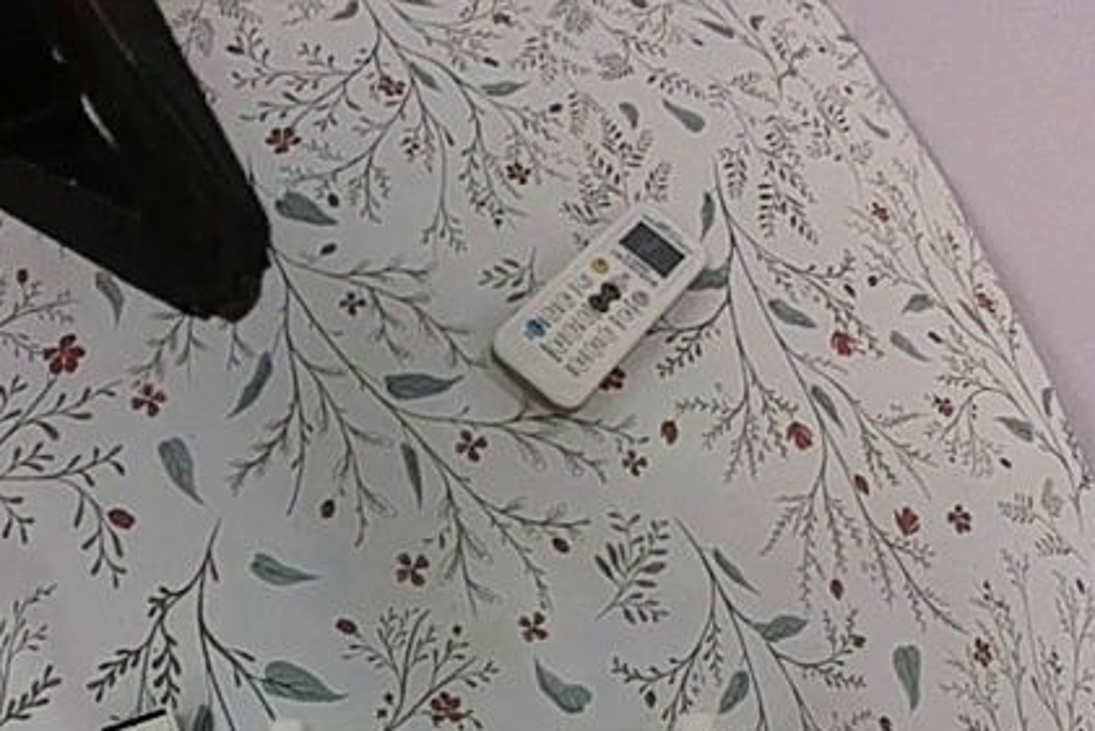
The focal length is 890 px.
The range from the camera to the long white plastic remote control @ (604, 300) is 40 cm.
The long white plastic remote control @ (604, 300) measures 5 cm across.
